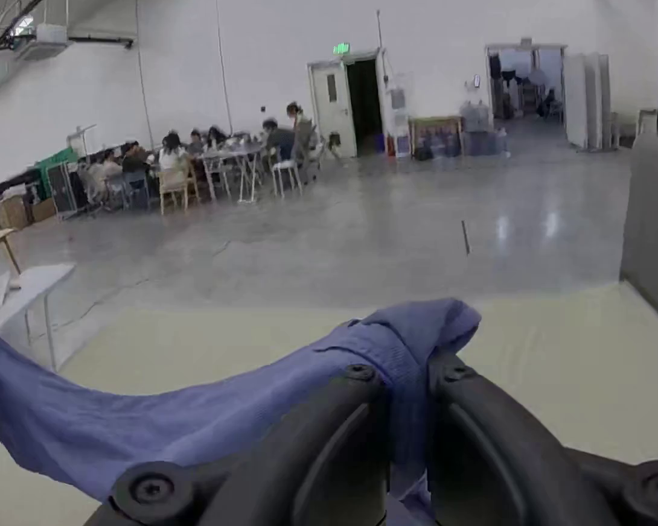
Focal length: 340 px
Query: Find the distance between the surface at 446,166 and the camera. Measure in meters. Just the number.
Result: 5.11
Query: Q: distance between the surface at 221,164 and the surface at 475,98 (meters)? Just the number.
Result: 4.91
Query: Under 9.5 metres from the camera, the surface at 475,98?
Result: yes
